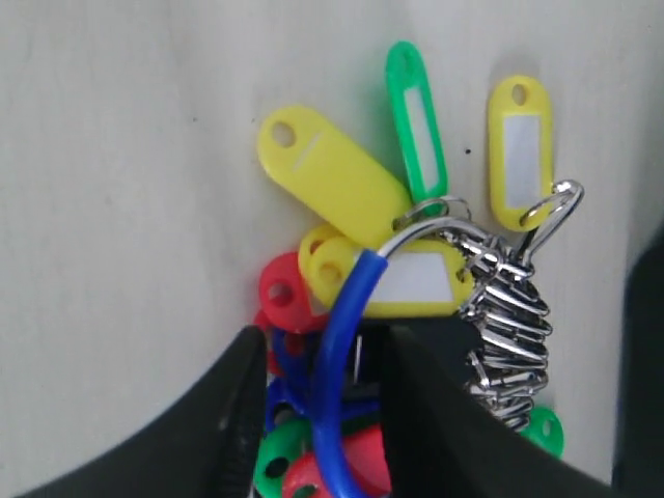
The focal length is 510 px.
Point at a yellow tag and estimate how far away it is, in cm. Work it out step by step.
Pixel: (307, 156)
Edges: (265, 121), (391, 223)
Size in the image = sqrt((391 - 265)^2 + (223 - 121)^2) = 162 px
Real size ≈ 4.3 cm
Distance = focal length * real size / size in the image = 510 * 4.3 / 162 = 13.5 cm
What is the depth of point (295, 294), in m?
0.132
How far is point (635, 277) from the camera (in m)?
0.197
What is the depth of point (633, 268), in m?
0.198
